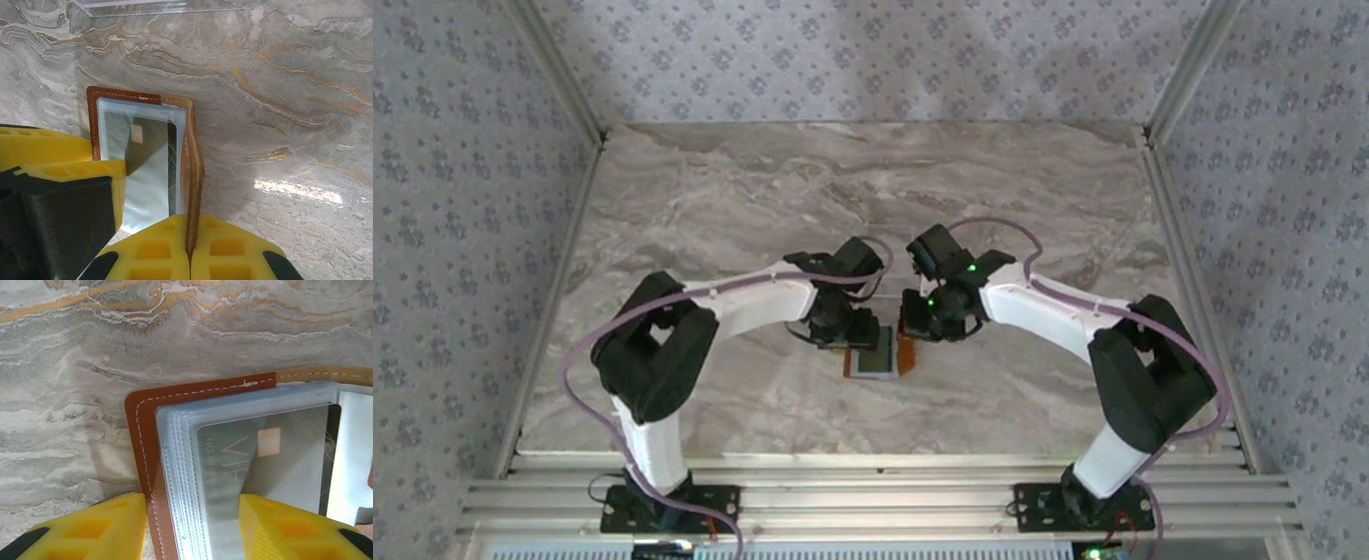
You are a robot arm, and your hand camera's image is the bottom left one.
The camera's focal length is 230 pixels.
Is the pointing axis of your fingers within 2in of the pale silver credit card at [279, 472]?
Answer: yes
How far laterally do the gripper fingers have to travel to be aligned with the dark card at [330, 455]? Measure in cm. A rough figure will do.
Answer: 6cm right
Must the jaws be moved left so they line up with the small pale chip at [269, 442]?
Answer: no
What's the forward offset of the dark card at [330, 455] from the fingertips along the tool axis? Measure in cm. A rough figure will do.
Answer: 1cm
